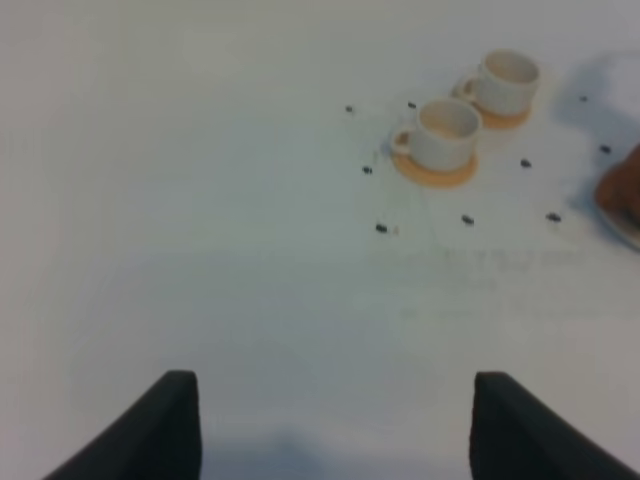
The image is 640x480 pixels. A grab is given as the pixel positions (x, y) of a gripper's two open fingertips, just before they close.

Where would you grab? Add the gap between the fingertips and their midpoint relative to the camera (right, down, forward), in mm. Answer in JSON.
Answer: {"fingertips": [[401, 117], [479, 169]], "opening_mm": 71, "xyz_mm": [88, -55, 361]}

